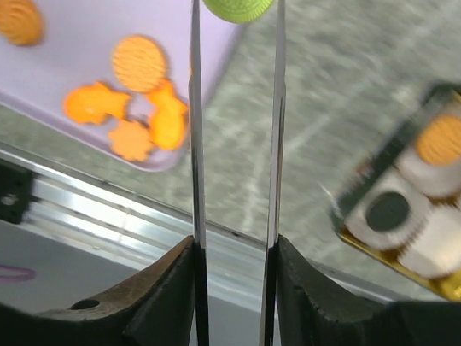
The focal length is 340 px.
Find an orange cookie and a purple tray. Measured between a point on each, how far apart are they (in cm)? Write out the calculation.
Orange cookie: at (140, 64), depth ≈ 29.7 cm
Purple tray: at (30, 80), depth ≈ 31.4 cm
Offset in the image plane ≈ 11.1 cm
Depth offset = 31.4 - 29.7 = 1.7 cm
Total distance = √(offset in the image plane² + depth offset²) = √(11.1² + 1.7²) = 11.2 cm
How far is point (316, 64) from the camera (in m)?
0.307
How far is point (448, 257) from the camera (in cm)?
38.4
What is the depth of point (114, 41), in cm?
29.8
